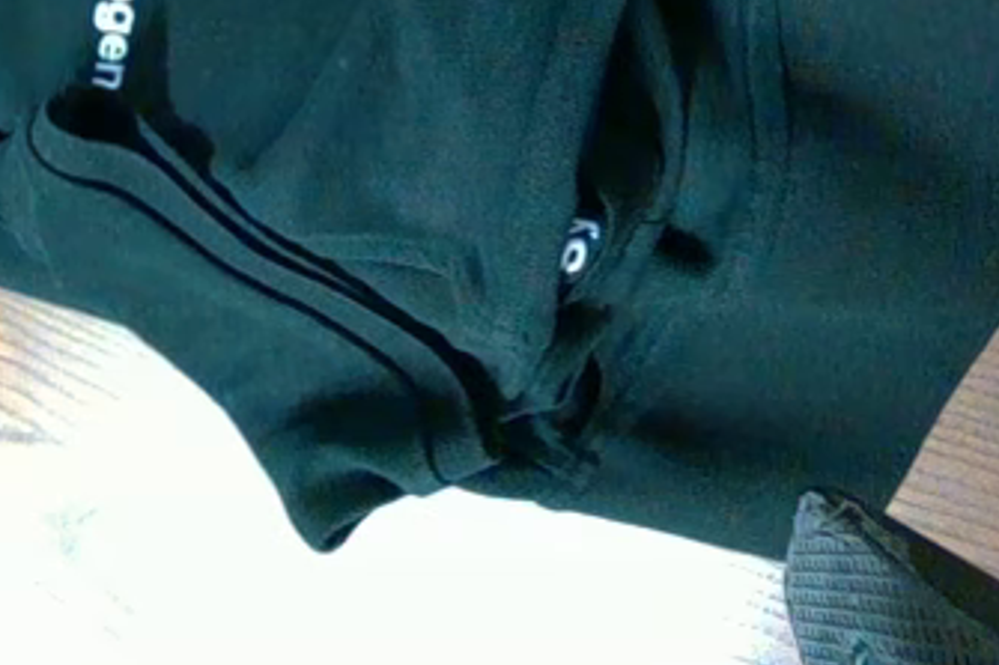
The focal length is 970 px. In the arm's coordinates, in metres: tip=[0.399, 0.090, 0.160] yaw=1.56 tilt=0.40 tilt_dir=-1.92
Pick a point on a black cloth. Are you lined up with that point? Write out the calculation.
Black cloth: pixel (541, 174)
Where the gripper would land: (572, 228)
Offset right in the image ≈ -0.006 m
Offset up in the image ≈ 0.011 m
Image right, in the arm's axes = (cos(yaw), sin(yaw)) = (cos(1.56), sin(1.56)) = (0.011, 1.000)
Image up, in the arm's axes = (-sin(yaw), cos(yaw)) = (-1.000, 0.011)
Move = offset right · image right + offset up · image up = -0.006 · (0.011, 1.000) + 0.011 · (-1.000, 0.011) = (-0.011, -0.006) m
Target = tip + move = (0.399, 0.090) + (-0.011, -0.006) = (0.388, 0.084) m
Length of the move = √((-0.011)² + (-0.006)²) = 0.013 m
Lined up (within 0.02 m)? 0.013 < 0.02, so yes
